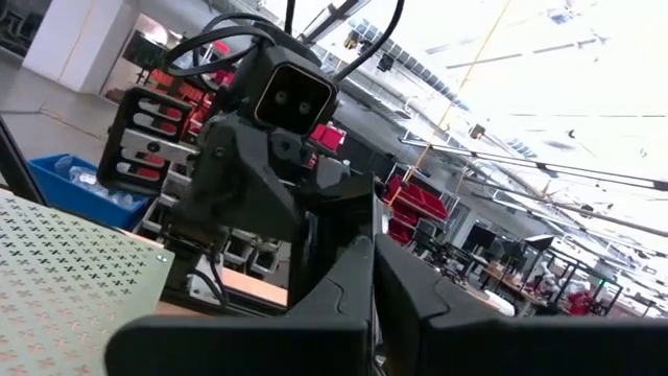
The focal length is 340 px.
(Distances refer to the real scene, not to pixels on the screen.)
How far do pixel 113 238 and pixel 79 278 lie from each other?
7.3 cm

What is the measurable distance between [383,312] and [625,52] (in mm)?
3881

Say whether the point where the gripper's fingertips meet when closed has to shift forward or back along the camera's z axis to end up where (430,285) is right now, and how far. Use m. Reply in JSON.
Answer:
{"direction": "back", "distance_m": 0.040}

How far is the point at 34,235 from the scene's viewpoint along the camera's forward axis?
25.1 cm

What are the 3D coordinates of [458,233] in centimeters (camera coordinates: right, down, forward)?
(181.4, 63.9, 493.6)

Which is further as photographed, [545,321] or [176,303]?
[176,303]

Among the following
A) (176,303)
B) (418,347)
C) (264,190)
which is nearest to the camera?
(418,347)

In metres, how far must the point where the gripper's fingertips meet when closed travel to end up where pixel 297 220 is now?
0.051

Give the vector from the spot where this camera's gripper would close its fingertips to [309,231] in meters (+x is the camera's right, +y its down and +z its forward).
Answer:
(-0.023, 0.001, 0.047)

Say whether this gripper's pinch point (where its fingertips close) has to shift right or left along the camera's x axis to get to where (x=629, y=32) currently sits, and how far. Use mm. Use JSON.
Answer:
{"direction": "right", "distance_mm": 2348}

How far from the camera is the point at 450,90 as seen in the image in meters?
4.363

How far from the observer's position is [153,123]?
0.190 meters

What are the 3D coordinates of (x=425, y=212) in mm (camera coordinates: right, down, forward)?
(1086, 272, 4064)

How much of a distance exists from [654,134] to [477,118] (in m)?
1.904

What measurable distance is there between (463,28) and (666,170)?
9.316ft

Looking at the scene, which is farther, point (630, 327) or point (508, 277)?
point (508, 277)

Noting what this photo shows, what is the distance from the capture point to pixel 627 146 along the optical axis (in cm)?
385.4

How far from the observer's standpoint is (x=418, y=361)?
0.063 meters

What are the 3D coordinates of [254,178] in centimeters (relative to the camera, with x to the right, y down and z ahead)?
(-4.1, -0.6, 17.0)

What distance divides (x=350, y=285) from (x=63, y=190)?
2.048 metres

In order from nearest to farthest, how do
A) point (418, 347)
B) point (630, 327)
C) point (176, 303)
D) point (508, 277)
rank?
1. point (630, 327)
2. point (418, 347)
3. point (176, 303)
4. point (508, 277)

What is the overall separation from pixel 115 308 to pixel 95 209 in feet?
5.985

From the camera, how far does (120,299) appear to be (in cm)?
23.3

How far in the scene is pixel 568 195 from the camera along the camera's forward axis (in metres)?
4.943

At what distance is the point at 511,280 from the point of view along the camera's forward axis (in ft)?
16.109

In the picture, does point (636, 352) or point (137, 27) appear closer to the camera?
point (636, 352)

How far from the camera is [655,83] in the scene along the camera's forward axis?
9.686 feet
